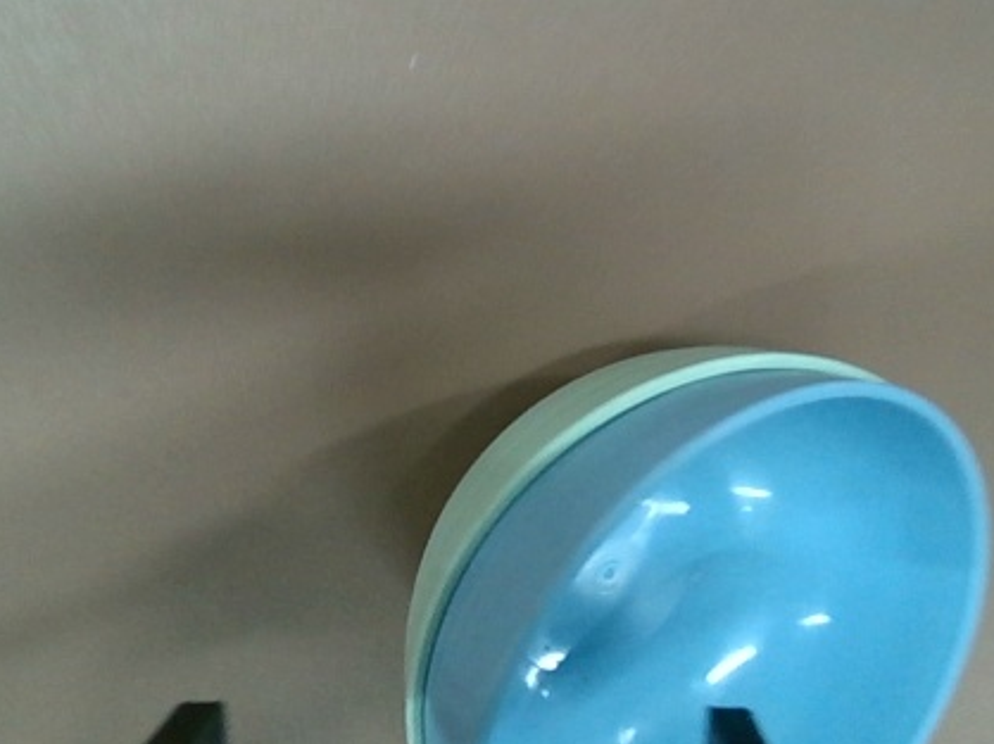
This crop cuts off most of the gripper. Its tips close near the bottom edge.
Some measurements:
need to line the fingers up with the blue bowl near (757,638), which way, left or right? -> Right
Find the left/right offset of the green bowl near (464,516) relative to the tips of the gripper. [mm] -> Left 3 millimetres
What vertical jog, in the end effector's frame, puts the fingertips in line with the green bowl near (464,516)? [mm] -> Up 32 millimetres
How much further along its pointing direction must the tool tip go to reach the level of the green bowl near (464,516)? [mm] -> 35 millimetres
